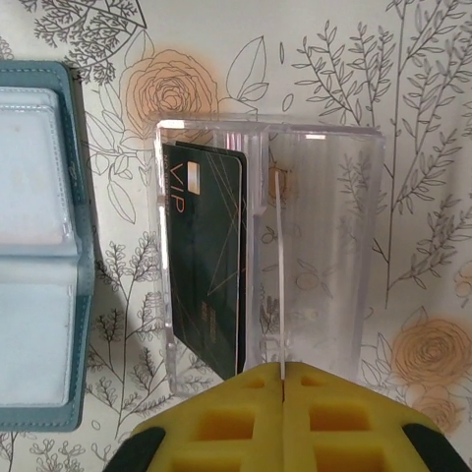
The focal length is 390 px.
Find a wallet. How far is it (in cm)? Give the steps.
Position in the image: (26, 235)
Endpoints: (27, 61), (27, 430)
Apparent span = 430 − 61 = 369 px
Real span ≈ 14.9 cm
Distance from the camera = focal length × real span / apparent span = 390 × 14.9 / 369 = 15.7 cm
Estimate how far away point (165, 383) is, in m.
0.200
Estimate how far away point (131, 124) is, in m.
0.160
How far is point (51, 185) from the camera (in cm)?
15.7
